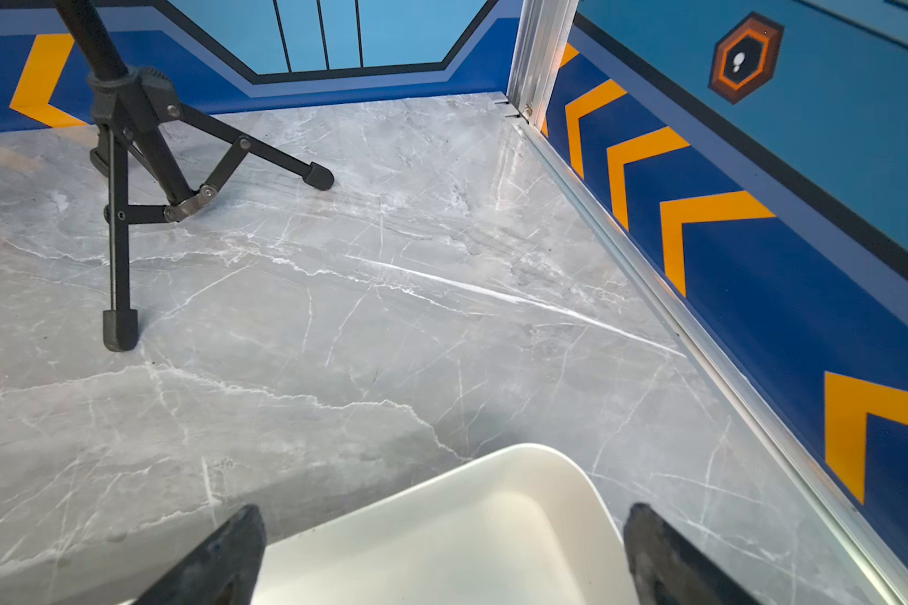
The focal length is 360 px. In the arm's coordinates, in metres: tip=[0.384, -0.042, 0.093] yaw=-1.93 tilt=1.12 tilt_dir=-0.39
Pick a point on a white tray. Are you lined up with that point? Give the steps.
White tray: at (486, 559)
Going straight down, the gripper lands at: (432, 560)
Offset right in the image ≈ 0.024 m
Offset up in the image ≈ 0.002 m
Image right, in the arm's axes = (cos(yaw), sin(yaw)) = (cos(-1.93), sin(-1.93)) = (-0.352, -0.936)
Image up, in the arm's axes = (-sin(yaw), cos(yaw)) = (0.936, -0.352)
Move = offset right × image right + offset up × image up = 0.024 × (-0.352, -0.936) + 0.002 × (0.936, -0.352) = (-0.007, -0.023) m
New position = tip + move = (0.384, -0.042) + (-0.007, -0.023) = (0.377, -0.065) m
Length of the move = √((-0.007)² + (-0.023)²) = 0.024 m
Lined up (within 0.02 m)? 0.024 ≥ 0.02, so no
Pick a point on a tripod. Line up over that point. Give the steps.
Tripod: at (137, 102)
Going straight down, the gripper lands at: (432, 560)
Offset right in the image ≈ -0.164 m
Offset up in the image ≈ 0.179 m
Image right, in the arm's axes = (cos(yaw), sin(yaw)) = (cos(-1.93), sin(-1.93)) = (-0.352, -0.936)
Image up, in the arm's axes = (-sin(yaw), cos(yaw)) = (0.936, -0.352)
Move = offset right × image right + offset up × image up = -0.164 × (-0.352, -0.936) + 0.179 × (0.936, -0.352) = (0.225, 0.090) m
New position = tip + move = (0.384, -0.042) + (0.225, 0.090) = (0.609, 0.048) m
Length of the move = √(0.225² + 0.090²) = 0.242 m
Lined up to begin with (within 0.02 m)? 0.242 ≥ 0.02, so no
